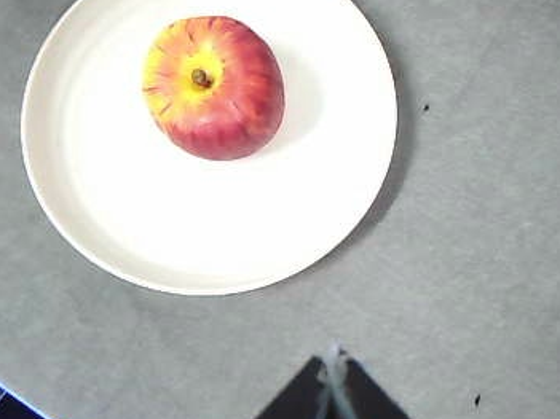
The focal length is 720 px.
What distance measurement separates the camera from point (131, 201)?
1.318ft

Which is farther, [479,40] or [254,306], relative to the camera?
[479,40]

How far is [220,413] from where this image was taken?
376 millimetres

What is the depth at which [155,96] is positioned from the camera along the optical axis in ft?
1.18

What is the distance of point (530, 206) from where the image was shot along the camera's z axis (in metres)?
0.39

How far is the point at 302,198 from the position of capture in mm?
393

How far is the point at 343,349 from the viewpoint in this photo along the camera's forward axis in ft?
1.25

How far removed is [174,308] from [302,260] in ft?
0.25

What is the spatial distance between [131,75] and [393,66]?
0.15 metres

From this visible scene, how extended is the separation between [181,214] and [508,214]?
0.591 ft

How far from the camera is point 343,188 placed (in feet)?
1.27

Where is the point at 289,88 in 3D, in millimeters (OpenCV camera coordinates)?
(6, -70, 417)

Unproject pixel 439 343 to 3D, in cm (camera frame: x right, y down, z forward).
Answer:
(8.5, 7.2, 37.6)

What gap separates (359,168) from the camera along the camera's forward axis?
388 millimetres

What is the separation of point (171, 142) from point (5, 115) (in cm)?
10.0

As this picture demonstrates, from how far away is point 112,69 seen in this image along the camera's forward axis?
42.3 cm

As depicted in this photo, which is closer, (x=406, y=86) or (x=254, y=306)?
(x=254, y=306)

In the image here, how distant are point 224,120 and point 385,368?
154 mm

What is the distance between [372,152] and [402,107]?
44mm

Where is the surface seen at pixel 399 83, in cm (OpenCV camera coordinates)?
(7.0, -7.4, 41.8)

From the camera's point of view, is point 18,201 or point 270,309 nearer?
point 270,309
